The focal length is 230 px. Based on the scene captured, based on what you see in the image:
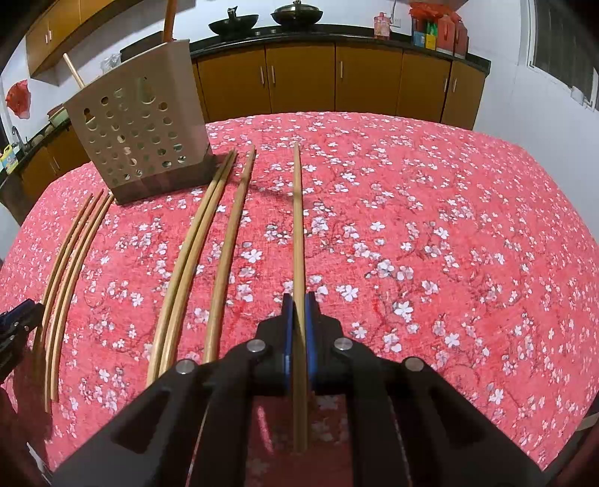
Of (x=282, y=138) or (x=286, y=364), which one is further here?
(x=282, y=138)

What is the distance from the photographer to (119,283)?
143mm

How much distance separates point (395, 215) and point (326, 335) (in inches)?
4.93

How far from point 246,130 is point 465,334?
0.33 meters

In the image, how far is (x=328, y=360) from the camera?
2.90 inches

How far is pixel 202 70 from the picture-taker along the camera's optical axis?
917 millimetres

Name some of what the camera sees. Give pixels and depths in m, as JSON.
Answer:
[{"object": "held chopstick", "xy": [297, 224], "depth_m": 0.171}]

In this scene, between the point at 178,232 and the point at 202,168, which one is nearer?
the point at 178,232

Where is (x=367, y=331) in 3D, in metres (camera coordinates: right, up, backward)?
(0.039, -0.049, -0.119)

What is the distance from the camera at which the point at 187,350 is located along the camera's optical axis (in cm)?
11.4

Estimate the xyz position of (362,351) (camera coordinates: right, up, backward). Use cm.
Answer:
(2.3, -3.9, -7.4)

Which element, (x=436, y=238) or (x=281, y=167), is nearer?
(x=436, y=238)

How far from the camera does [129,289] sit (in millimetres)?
139

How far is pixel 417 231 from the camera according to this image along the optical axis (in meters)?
0.16

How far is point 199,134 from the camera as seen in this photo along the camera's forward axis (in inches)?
7.45

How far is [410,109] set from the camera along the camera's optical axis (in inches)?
47.98

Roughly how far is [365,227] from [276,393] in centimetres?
13.3

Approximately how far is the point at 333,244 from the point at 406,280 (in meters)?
0.06
